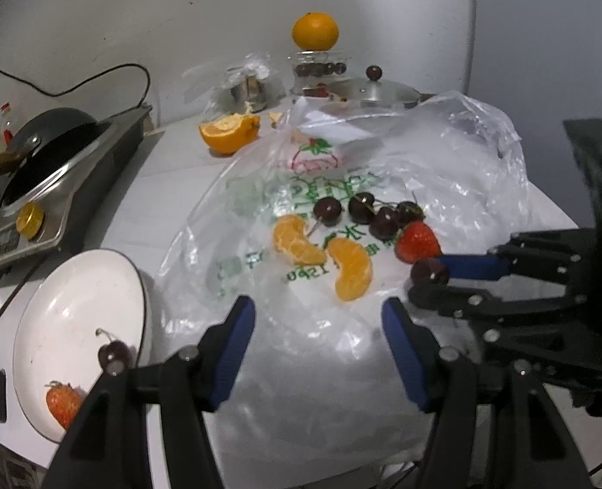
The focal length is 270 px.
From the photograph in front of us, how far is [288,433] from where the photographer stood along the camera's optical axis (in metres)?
0.126

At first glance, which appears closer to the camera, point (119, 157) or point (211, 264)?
point (211, 264)

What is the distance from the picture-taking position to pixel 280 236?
0.213 metres

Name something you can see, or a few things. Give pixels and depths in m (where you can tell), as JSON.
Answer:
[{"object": "white plate", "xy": [38, 303]}, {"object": "glass jar", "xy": [319, 70]}, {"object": "black wok", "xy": [51, 130]}, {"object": "pot lid", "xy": [374, 91], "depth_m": 0.366}, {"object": "strawberry", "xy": [417, 240], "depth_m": 0.194}]

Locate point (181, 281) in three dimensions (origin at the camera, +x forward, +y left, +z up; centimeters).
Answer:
(20.0, 9.8, -3.1)

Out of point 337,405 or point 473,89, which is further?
point 473,89

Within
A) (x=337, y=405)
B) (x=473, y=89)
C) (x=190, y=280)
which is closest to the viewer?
(x=337, y=405)

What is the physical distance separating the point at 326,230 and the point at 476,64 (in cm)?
58.1

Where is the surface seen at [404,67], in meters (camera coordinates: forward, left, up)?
(0.602, -0.293, 0.512)

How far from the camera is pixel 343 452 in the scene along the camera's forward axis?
4.50 inches

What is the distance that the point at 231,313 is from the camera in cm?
10.3

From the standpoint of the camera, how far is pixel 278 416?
134 mm

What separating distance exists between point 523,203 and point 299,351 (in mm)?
227

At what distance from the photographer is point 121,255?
0.192 metres

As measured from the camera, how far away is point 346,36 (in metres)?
0.516

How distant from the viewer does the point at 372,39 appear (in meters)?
0.529

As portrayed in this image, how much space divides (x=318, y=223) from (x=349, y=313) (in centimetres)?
9.9

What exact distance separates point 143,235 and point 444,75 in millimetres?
909
